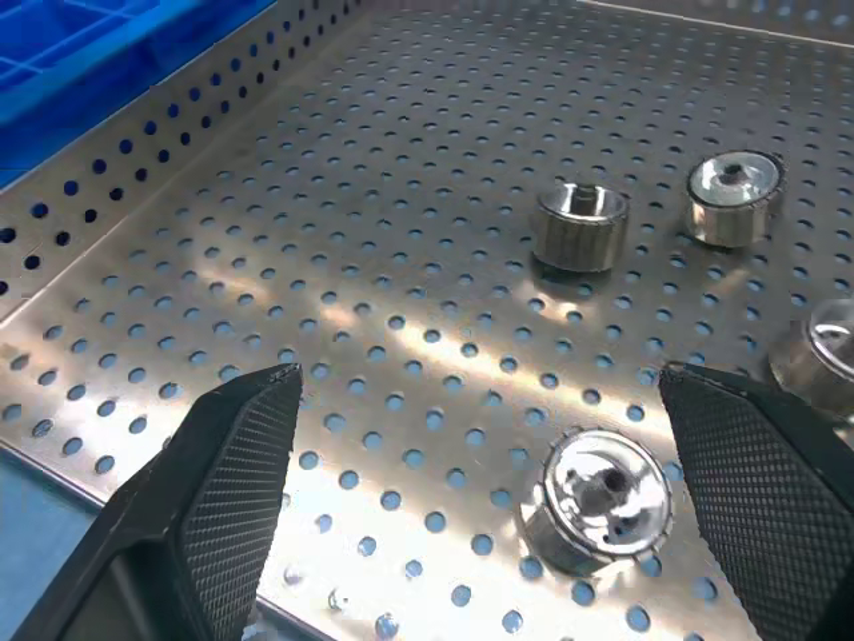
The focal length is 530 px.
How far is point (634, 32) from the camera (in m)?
0.357
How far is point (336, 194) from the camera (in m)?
0.267
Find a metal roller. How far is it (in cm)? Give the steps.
Pixel: (579, 221)
Edges: (532, 221), (624, 234)
Span in the image = sqrt((624 - 532)**2 + (234 - 221)**2) = 93 px
Actual span ~ 3.8 cm
Distance from the camera = focal length * actual span / span in the image = 530 * 3.8 / 93 = 21.7 cm
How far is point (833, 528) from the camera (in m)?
0.063
